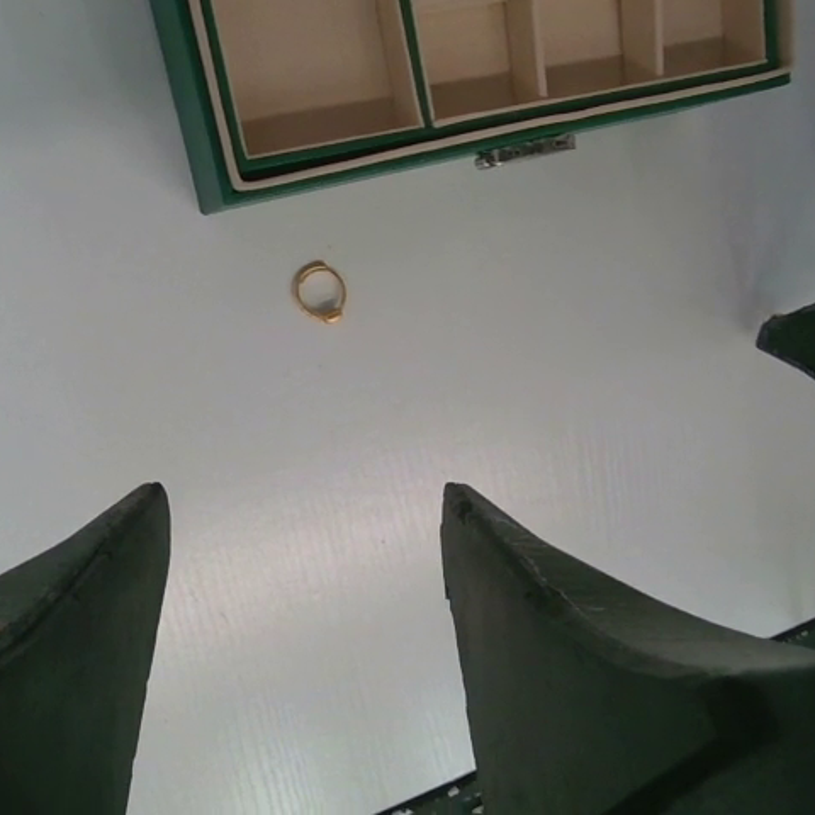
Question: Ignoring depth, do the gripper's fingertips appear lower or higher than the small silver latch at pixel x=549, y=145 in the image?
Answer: lower

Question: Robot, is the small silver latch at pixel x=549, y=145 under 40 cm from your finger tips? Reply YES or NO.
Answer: YES

